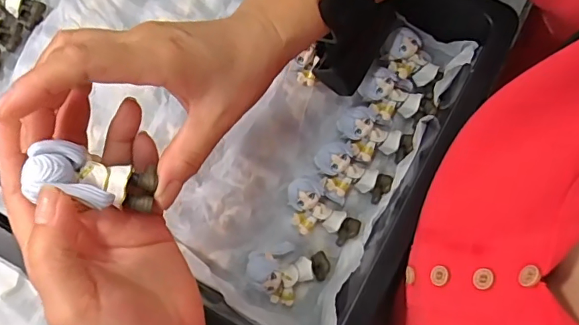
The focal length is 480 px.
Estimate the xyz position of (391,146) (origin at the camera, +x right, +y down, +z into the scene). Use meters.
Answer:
(0.083, -0.013, 0.384)

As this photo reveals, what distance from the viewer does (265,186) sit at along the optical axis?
1.290ft

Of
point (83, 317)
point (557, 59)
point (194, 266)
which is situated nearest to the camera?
point (83, 317)

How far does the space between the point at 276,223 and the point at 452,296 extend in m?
0.16

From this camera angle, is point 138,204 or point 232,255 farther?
point 232,255

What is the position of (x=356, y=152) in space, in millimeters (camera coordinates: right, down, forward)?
(55, -8, 389)

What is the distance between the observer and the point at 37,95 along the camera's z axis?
0.685ft

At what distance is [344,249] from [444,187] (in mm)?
120

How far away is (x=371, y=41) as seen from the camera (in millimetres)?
336

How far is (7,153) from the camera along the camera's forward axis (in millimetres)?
235

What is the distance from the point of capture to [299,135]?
405 mm

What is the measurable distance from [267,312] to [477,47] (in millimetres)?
258

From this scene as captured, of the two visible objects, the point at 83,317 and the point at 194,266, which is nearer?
the point at 83,317

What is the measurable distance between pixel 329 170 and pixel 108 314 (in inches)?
8.34

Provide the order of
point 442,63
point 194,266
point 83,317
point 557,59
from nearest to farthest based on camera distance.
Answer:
point 83,317
point 557,59
point 194,266
point 442,63

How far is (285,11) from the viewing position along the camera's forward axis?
11.36 inches

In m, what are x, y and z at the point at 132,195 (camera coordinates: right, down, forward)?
(-0.082, 0.017, 0.248)

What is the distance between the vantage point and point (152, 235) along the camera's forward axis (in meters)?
0.26

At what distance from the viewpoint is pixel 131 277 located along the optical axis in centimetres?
24.3

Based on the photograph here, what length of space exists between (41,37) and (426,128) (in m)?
0.34

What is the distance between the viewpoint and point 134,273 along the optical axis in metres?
0.25

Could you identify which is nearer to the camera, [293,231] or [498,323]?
[498,323]

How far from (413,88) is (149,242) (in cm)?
25.5
